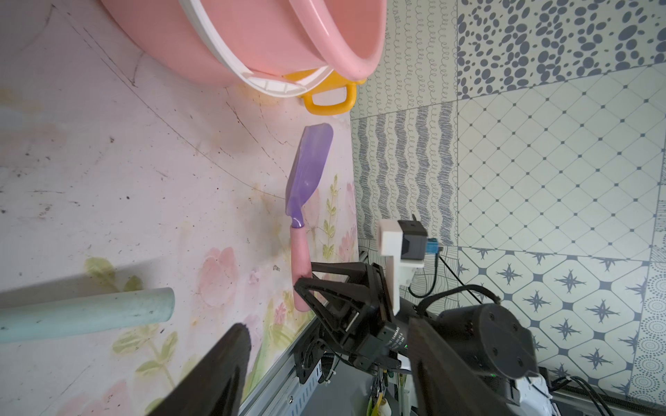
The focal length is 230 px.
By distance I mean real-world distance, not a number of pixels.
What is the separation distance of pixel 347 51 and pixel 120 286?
0.244 meters

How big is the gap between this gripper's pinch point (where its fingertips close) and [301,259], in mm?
166

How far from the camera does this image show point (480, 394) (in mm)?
60

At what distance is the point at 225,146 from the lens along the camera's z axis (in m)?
0.282

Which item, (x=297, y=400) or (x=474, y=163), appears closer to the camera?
(x=297, y=400)

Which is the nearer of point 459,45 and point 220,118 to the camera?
point 220,118

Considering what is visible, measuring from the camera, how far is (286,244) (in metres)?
0.386

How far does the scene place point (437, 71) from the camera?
1.927 ft

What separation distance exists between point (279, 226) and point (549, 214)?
0.600m

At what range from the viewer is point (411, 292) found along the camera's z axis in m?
0.709

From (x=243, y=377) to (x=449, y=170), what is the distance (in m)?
0.640

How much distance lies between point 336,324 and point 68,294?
0.225 metres

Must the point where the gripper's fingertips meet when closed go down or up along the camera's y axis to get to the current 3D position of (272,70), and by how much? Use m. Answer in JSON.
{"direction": "up", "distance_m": 0.151}

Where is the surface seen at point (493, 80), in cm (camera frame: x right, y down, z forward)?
(37.9, -26.4, 53.6)

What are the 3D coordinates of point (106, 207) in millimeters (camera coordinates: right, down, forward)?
(-176, 3, 184)

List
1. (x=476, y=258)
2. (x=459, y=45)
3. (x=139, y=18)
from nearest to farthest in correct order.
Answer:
1. (x=139, y=18)
2. (x=459, y=45)
3. (x=476, y=258)

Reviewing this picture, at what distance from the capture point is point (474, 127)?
1.866 feet

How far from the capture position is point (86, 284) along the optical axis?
0.174 metres

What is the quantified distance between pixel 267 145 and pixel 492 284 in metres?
0.646

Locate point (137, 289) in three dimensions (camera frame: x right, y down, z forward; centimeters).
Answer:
(-16.6, 7.1, 20.2)

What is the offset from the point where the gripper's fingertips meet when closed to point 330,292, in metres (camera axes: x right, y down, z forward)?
(0.001, 0.040, 0.156)

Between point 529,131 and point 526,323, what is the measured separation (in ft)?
1.461

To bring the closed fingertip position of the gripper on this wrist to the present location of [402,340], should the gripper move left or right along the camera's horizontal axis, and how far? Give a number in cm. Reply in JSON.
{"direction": "right", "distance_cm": 8.1}

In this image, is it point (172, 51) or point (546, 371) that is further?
point (546, 371)

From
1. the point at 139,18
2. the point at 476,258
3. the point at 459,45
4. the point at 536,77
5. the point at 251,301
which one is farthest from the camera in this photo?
the point at 476,258

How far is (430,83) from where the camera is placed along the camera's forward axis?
59.7cm

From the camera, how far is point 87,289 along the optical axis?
0.175 meters
